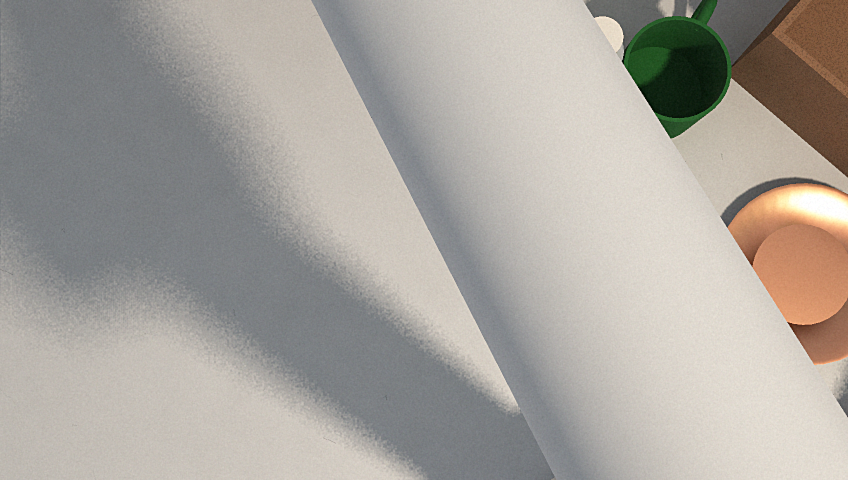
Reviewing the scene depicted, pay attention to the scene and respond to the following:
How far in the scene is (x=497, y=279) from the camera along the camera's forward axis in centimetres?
29.3

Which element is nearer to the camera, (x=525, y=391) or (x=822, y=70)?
(x=525, y=391)

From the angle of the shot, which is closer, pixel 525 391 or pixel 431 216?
pixel 525 391

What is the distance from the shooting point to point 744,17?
2.988 ft

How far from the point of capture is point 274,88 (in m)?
0.905

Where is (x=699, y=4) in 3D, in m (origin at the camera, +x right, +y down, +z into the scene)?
(0.223, -0.191, 0.874)

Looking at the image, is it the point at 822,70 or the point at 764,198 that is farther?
the point at 764,198

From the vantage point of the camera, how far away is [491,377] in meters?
0.884

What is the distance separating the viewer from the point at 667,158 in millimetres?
298

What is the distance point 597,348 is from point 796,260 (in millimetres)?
670

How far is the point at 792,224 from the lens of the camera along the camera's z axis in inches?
35.10

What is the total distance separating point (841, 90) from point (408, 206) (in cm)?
34.6

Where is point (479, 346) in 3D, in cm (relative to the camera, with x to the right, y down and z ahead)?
(4.6, 8.8, 88.6)

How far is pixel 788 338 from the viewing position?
0.280 meters

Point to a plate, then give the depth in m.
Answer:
[802, 261], 0.889 m

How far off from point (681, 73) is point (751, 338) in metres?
0.666

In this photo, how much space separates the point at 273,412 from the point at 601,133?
0.637 meters

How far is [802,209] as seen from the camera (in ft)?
2.909
